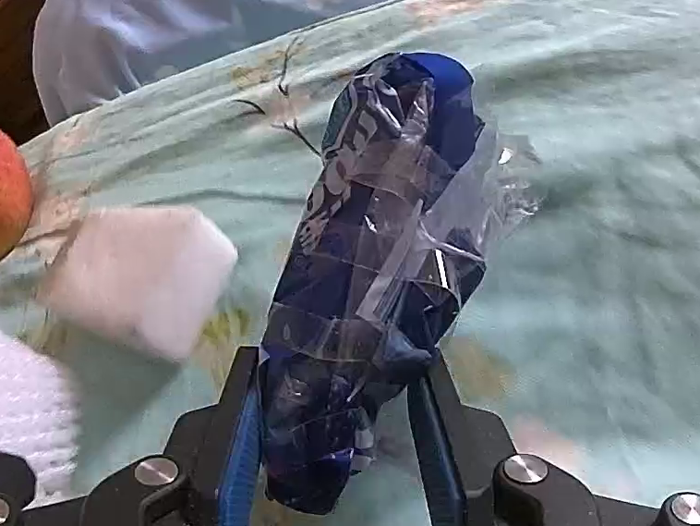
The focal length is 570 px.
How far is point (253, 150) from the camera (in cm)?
24.6
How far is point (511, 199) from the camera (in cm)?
11.9
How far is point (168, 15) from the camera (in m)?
0.411
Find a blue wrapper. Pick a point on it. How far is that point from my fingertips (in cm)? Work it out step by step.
Where the fingertips would meet: at (337, 375), depth ≈ 12.9 cm
Blue wrapper: at (416, 189), depth ≈ 11.0 cm
Ahead = object depth - fingertip depth = 11.0 - 12.9 = -1.9 cm
Right of the fingertips ≈ 1.5 cm
Down from the fingertips ≈ -4.2 cm
Straight-line distance = √(ahead² + right² + down²) = √((-1.9)² + 1.5² + (-4.2)²) = 4.8 cm
